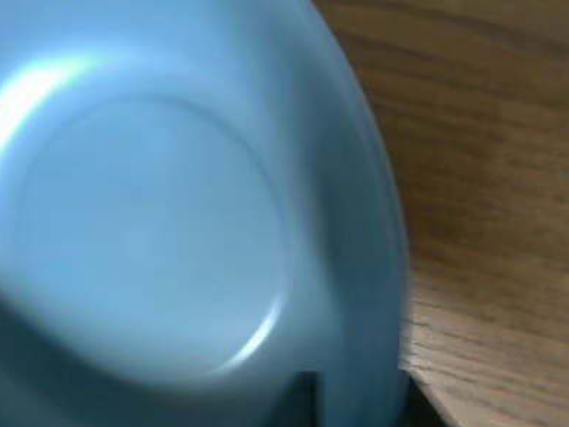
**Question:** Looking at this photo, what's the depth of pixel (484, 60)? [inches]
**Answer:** 5.2

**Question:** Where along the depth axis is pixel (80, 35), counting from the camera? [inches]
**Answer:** 5.1

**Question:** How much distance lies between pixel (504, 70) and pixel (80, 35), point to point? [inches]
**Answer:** 4.6

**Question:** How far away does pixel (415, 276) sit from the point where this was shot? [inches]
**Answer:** 5.6

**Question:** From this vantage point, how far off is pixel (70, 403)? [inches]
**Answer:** 5.5

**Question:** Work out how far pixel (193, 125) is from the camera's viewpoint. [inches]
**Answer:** 5.1

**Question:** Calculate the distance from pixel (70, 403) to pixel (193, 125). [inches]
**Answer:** 3.4

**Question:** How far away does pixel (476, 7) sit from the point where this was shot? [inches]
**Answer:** 5.2

